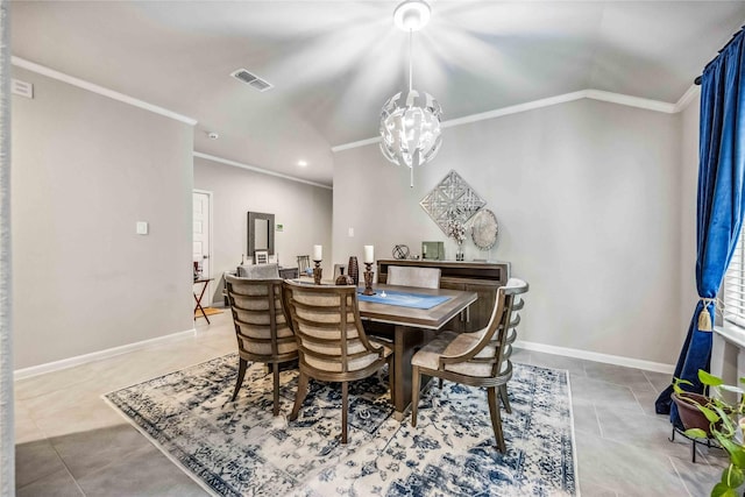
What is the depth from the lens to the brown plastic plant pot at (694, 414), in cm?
170.5
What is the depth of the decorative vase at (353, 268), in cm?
265.0
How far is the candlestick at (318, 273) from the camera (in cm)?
268.0
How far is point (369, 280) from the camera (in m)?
2.514
